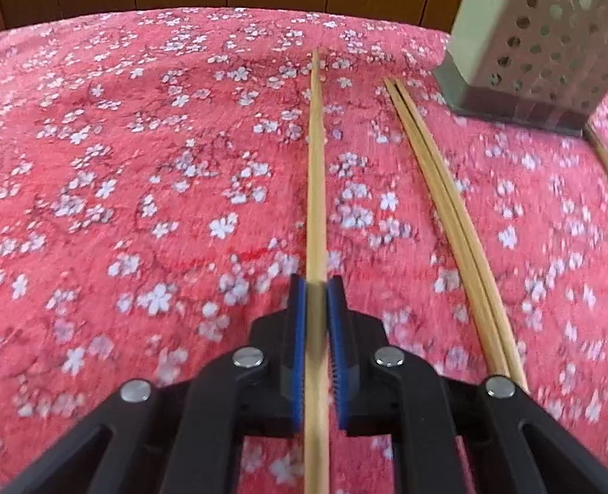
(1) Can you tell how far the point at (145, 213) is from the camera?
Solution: Close to 143 mm.
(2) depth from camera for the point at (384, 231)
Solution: Roughly 150 mm.
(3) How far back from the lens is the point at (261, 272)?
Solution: About 135 mm from the camera.
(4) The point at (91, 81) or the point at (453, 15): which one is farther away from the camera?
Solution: Farther: the point at (453, 15)
